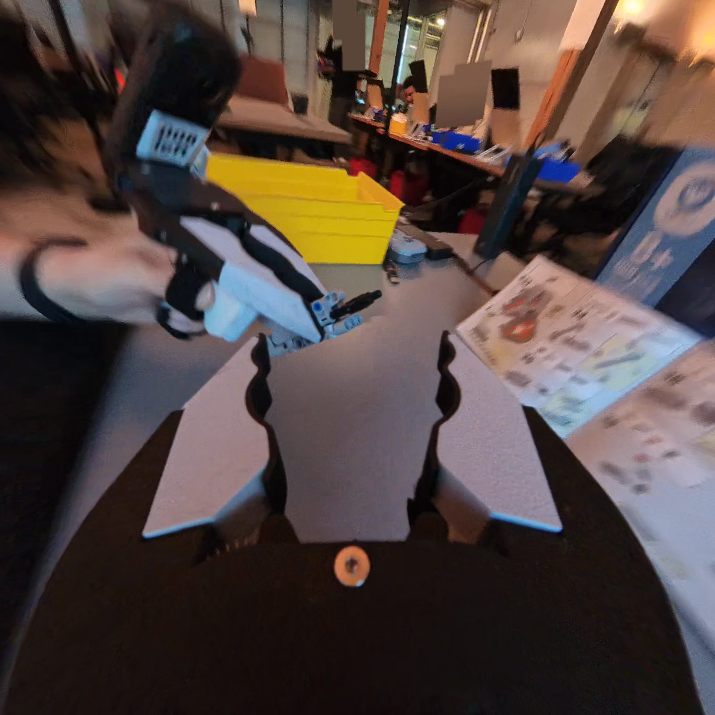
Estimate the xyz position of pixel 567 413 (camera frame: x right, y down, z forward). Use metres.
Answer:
(0.190, 0.051, 0.272)

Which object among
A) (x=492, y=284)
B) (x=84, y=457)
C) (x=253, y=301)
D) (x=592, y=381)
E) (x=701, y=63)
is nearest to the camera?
(x=253, y=301)

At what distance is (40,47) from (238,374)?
5.772 metres

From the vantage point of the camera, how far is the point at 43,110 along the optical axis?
2314 millimetres

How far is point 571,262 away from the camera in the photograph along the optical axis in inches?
113.25

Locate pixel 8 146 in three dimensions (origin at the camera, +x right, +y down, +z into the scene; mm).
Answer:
(-2790, -1683, 2397)

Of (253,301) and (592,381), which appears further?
(592,381)

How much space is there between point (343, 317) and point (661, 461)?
0.820 ft

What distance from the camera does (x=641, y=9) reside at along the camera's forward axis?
3964mm

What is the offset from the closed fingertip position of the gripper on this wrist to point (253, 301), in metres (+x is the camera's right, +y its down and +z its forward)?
(-0.056, -0.018, 0.013)

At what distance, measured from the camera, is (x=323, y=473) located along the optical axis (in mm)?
222

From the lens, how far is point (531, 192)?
2947 mm

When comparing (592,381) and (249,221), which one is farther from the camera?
(592,381)

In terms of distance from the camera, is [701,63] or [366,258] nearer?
[366,258]

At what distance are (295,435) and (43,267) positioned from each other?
21.4cm

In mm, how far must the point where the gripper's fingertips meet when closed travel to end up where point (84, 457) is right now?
205

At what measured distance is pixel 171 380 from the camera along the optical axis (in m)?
0.262

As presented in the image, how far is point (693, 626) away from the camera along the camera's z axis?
0.187 metres

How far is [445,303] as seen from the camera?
453 mm

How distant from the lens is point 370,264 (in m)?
0.516

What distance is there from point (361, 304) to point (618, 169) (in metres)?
3.298

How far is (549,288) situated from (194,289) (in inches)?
13.37

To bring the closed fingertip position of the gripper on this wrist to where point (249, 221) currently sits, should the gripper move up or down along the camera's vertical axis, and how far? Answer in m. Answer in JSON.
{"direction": "up", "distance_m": 0.085}

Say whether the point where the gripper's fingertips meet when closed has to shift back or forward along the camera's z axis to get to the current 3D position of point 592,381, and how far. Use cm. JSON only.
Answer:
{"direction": "forward", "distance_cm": 10.5}

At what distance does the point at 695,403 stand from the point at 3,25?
3724 millimetres

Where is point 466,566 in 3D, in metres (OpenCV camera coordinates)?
(0.018, 0.035, 0.050)

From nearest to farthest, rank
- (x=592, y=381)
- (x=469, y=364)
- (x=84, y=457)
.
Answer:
1. (x=469, y=364)
2. (x=84, y=457)
3. (x=592, y=381)
